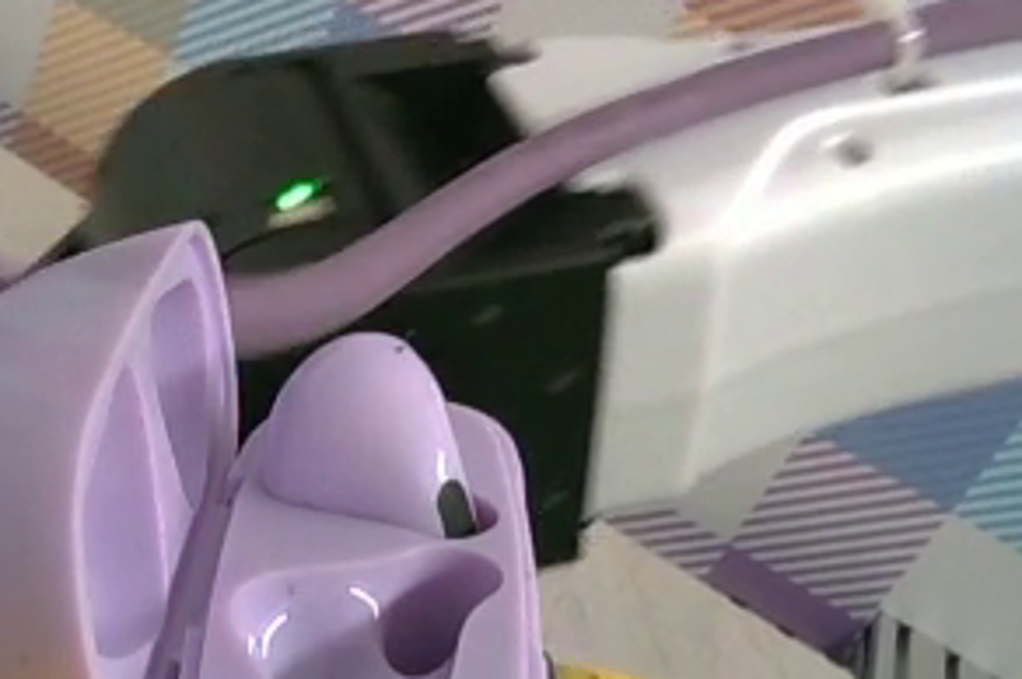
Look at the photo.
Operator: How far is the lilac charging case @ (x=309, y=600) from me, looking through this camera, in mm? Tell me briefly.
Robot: From where the picture was taken, the lilac charging case @ (x=309, y=600) is about 79 mm away.
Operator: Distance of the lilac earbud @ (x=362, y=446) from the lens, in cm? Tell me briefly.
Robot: The lilac earbud @ (x=362, y=446) is at a depth of 8.7 cm.
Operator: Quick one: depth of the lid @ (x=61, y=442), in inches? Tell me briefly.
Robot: From the viewpoint of this photo, the lid @ (x=61, y=442) is 2.7 in away.
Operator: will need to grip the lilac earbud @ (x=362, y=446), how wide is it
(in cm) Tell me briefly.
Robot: The breadth of the lilac earbud @ (x=362, y=446) is about 1.2 cm.
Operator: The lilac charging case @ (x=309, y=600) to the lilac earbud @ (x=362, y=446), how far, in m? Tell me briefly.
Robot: The Euclidean distance from the lilac charging case @ (x=309, y=600) to the lilac earbud @ (x=362, y=446) measures 0.012 m.
